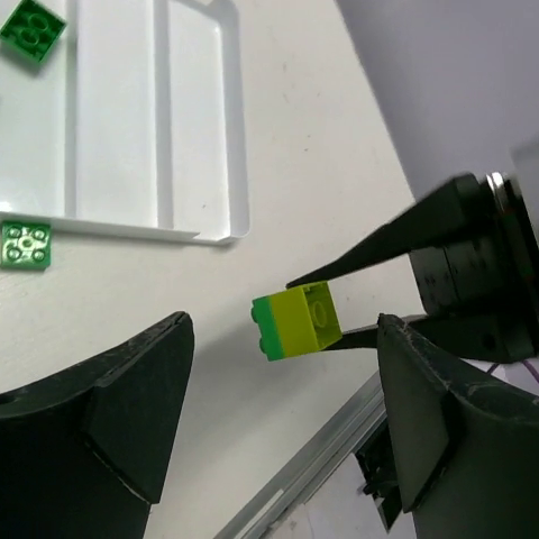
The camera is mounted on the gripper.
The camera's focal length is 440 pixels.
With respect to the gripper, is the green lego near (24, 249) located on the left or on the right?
Left
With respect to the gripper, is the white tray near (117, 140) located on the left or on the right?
Left
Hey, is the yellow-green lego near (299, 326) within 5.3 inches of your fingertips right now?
Yes
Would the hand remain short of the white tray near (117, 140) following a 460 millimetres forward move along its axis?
No
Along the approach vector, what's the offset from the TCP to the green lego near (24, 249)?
13.3 centimetres
